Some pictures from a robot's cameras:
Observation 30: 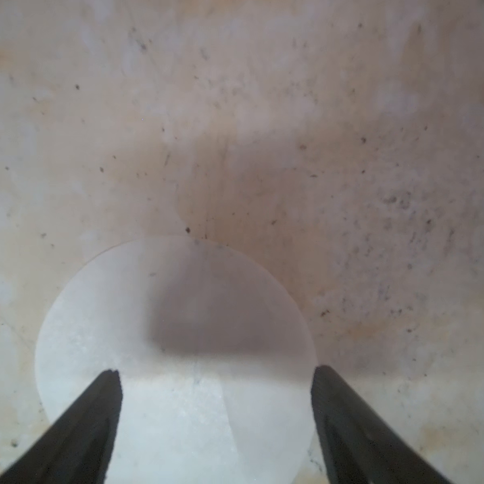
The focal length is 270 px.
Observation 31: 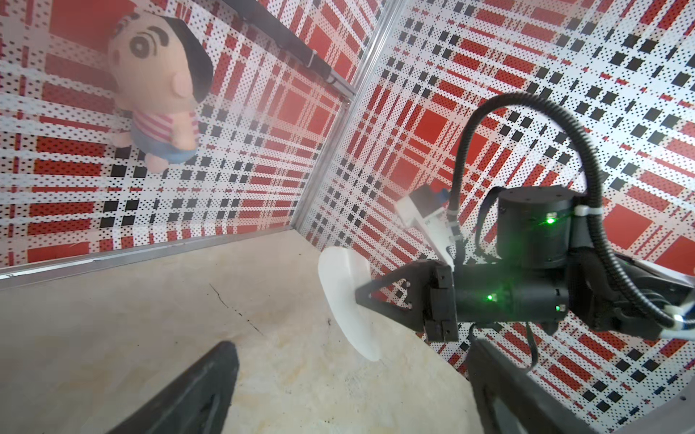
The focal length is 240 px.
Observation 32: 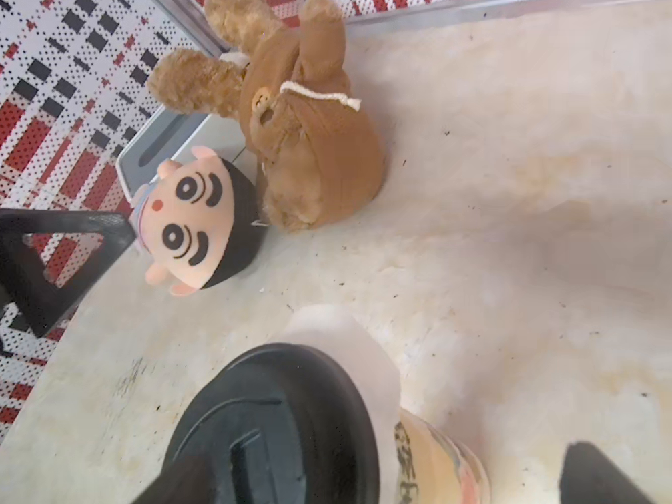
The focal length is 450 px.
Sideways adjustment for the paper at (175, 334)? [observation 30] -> Left 2cm.
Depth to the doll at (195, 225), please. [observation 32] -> 42cm.
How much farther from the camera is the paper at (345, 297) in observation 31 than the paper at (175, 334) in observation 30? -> 15cm.
